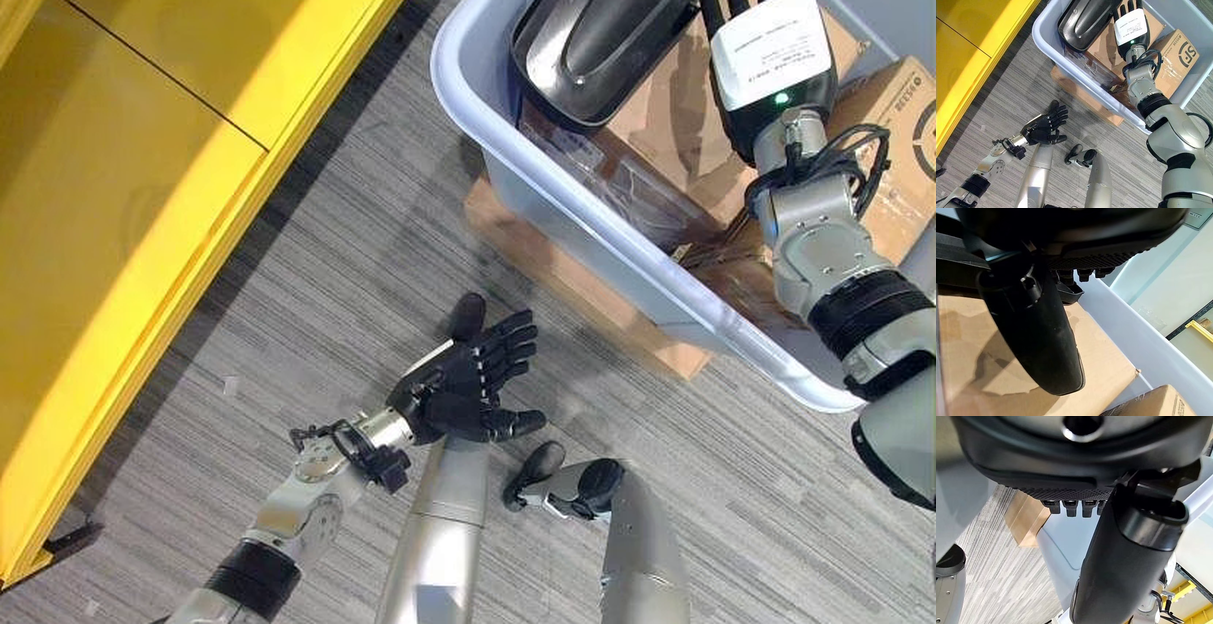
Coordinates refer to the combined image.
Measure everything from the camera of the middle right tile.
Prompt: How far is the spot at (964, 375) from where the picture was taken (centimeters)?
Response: 11.3 centimeters

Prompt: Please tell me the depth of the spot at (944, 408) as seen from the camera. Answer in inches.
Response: 3.7 inches

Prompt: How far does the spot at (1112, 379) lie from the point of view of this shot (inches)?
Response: 8.2 inches

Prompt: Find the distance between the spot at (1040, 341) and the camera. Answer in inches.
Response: 2.7 inches

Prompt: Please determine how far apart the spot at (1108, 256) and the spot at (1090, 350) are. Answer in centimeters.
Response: 18.9 centimeters

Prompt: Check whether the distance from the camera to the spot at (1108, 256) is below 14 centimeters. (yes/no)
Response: Yes

